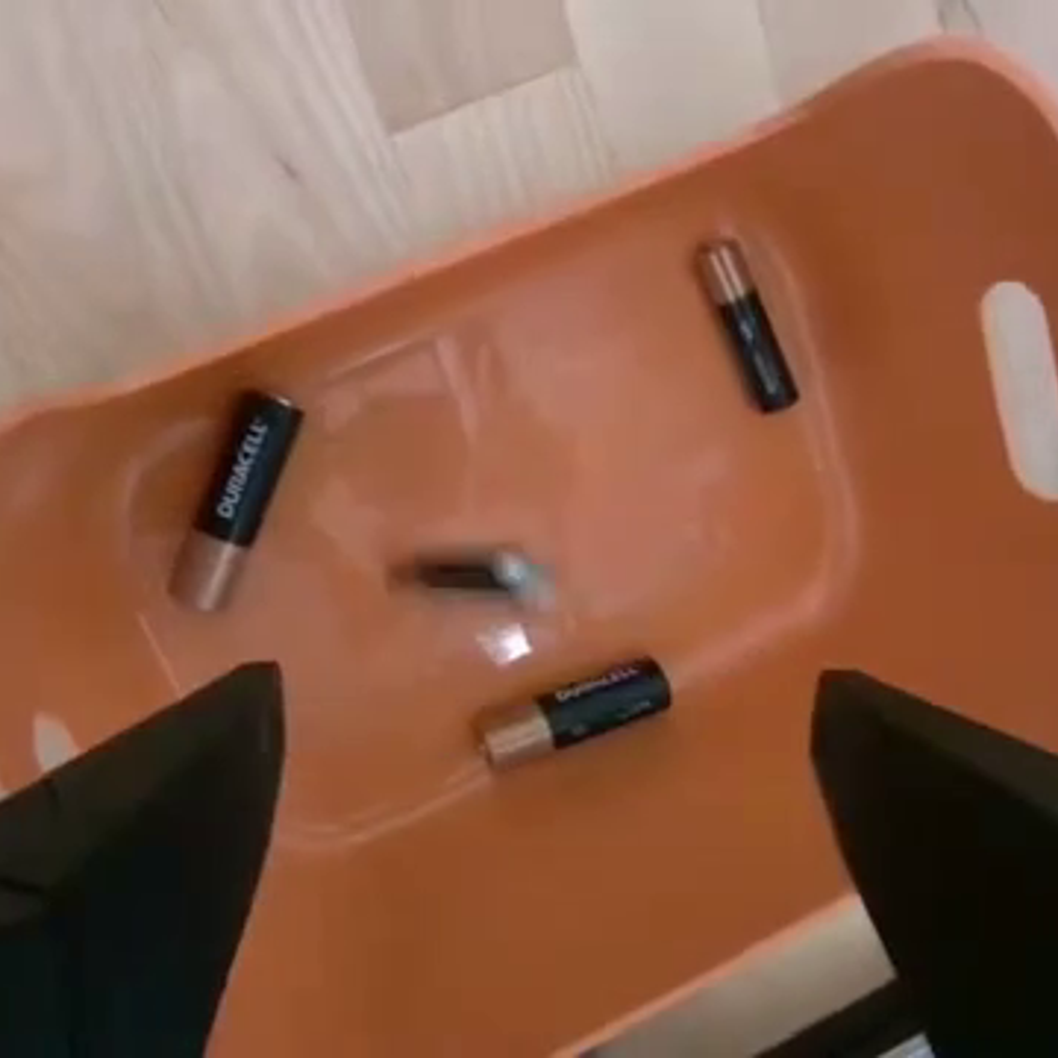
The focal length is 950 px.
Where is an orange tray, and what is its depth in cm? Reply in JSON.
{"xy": [903, 383], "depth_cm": 22.9}
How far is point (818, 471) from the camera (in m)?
0.247
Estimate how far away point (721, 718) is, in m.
0.242
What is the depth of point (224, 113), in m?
0.199
